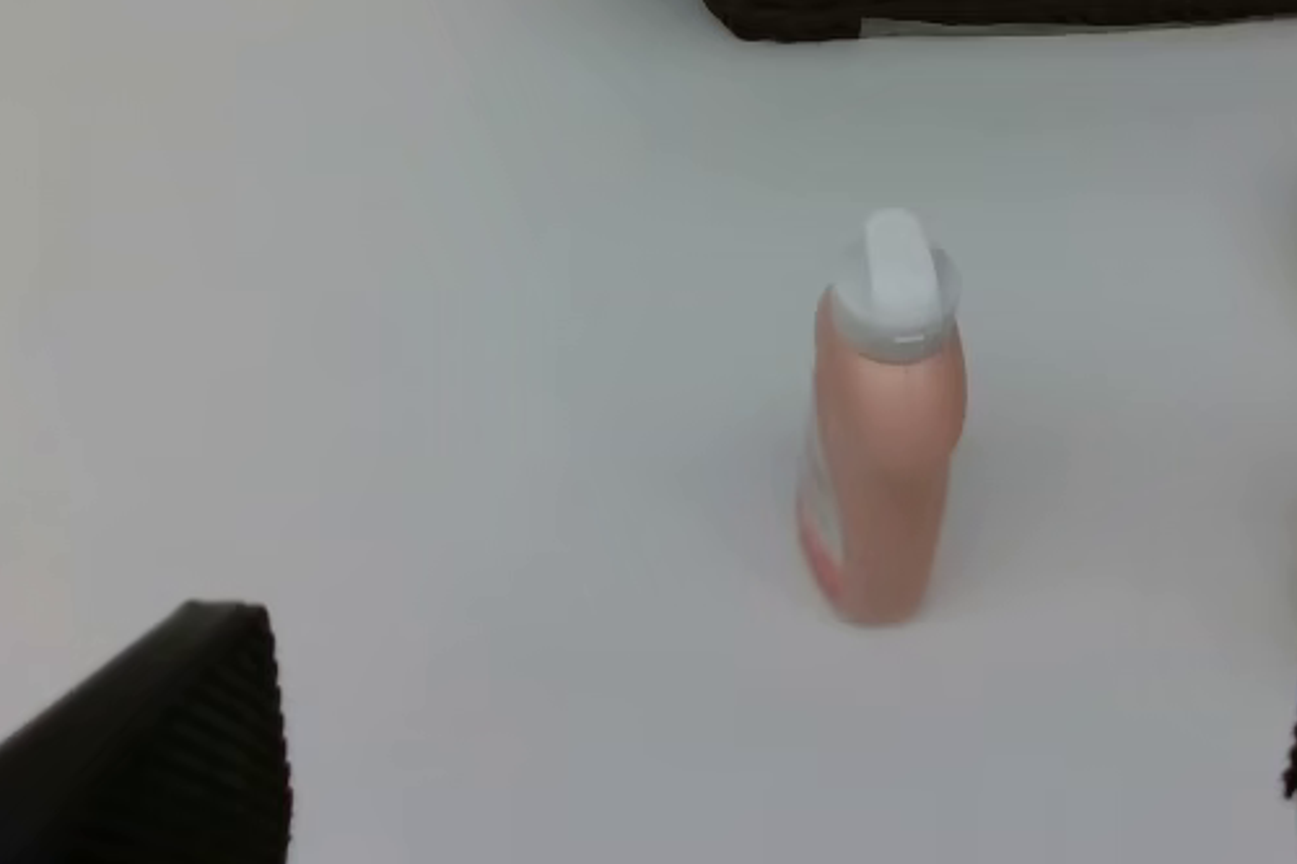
Give your best guess for how wide the upright pink bottle is.
(a) 0.035 m
(b) 0.055 m
(c) 0.088 m
(d) 0.022 m
=> a
From where this photo was taken, how far away is the upright pink bottle?
(a) 0.343 m
(b) 0.187 m
(c) 0.102 m
=> a
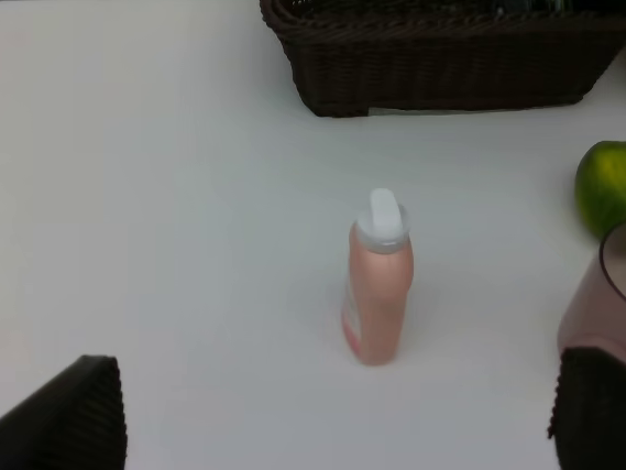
Give your best guess for how wide the pink bottle is.
(a) 0.068 m
(b) 0.035 m
=> b
From where this photo was taken, how far away is the table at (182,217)?
(a) 0.281 m
(b) 0.470 m
=> b
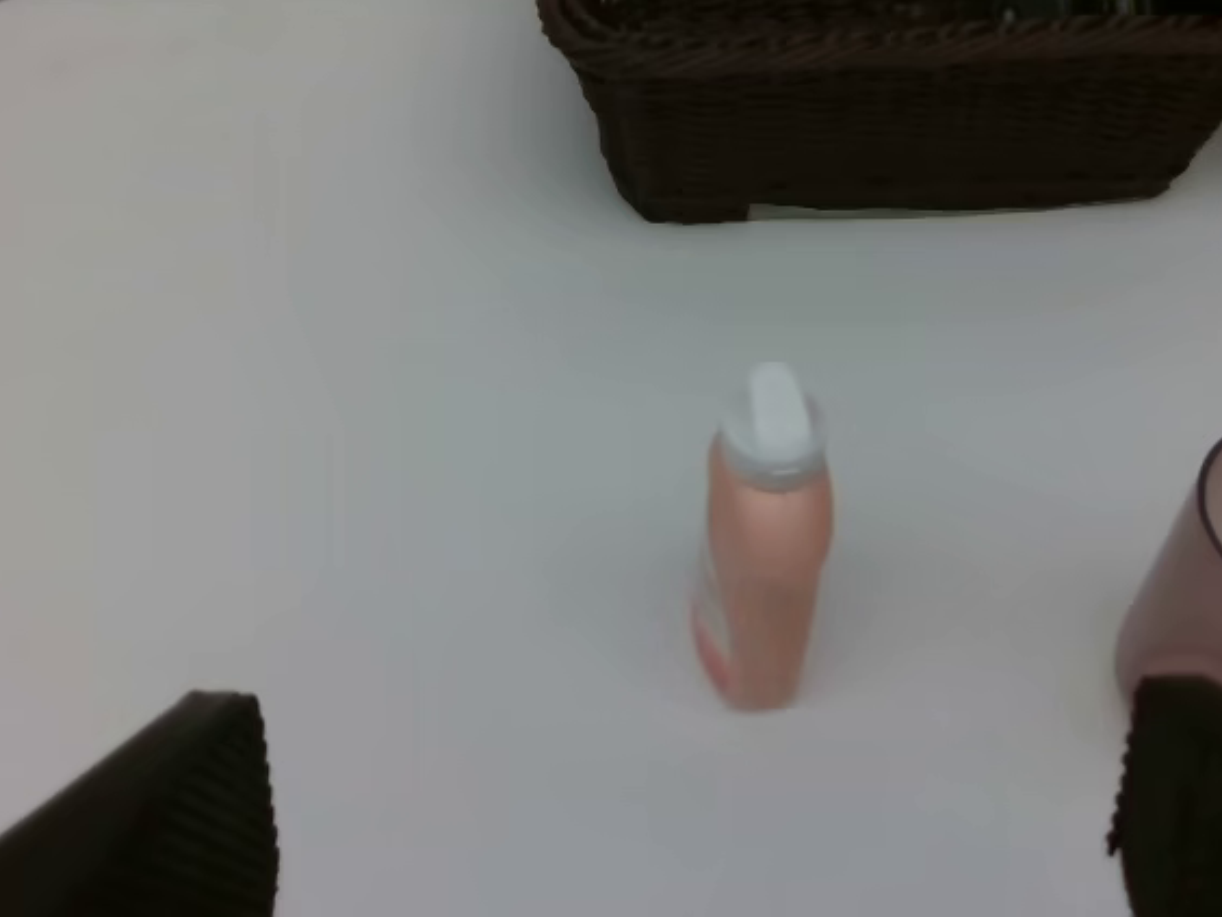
From where this photo was taken, how far away is the pink bottle?
(a) 0.342 m
(b) 0.551 m
=> a
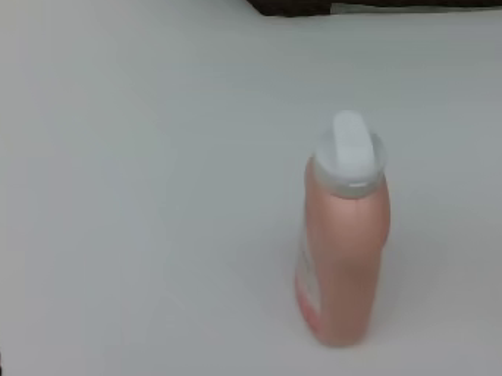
From where this photo was taken, how far away is the bottle?
(a) 0.605 m
(b) 1.062 m
(c) 0.197 m
(d) 0.345 m
=> d
